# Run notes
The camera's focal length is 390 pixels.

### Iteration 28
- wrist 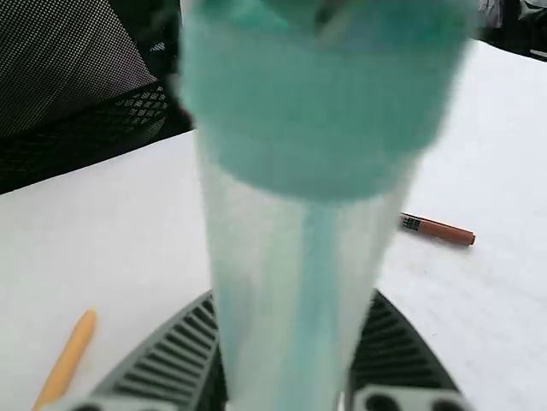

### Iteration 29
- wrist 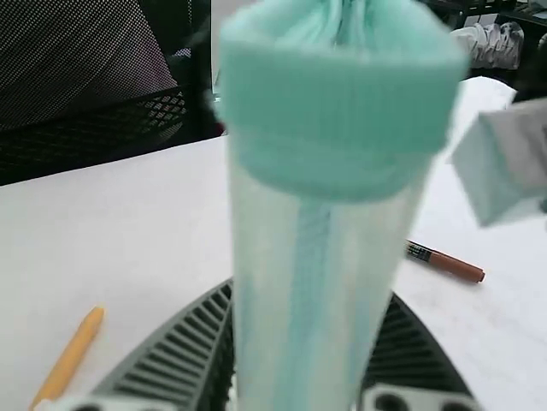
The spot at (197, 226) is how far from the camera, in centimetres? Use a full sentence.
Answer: The spot at (197, 226) is at a depth of 35.9cm.
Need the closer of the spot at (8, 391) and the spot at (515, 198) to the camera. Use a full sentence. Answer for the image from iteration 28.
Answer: The nearer to the camera, of the spot at (8, 391) and the spot at (515, 198), is the spot at (8, 391).
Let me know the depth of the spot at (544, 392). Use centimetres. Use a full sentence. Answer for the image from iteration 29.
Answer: The image puts the spot at (544, 392) at a depth of 23.8cm.
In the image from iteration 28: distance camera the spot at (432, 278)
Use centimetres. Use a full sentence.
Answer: From the look of it, the spot at (432, 278) is 28.6cm from the camera.
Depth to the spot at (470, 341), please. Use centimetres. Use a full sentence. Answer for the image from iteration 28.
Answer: Seen from the camera, the spot at (470, 341) lies at a depth of 24.5cm.
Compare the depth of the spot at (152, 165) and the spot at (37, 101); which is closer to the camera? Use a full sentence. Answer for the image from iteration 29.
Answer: The spot at (152, 165) and the spot at (37, 101) differ in depth, and the closer of them is the spot at (152, 165).
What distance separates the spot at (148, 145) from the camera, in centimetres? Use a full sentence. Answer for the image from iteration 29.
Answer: Seen from the camera, the spot at (148, 145) lies at a depth of 75.4cm.
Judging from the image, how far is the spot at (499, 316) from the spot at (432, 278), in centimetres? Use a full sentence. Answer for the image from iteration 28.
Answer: The segment joining the spot at (499, 316) and the spot at (432, 278) has a length of 4.8cm.
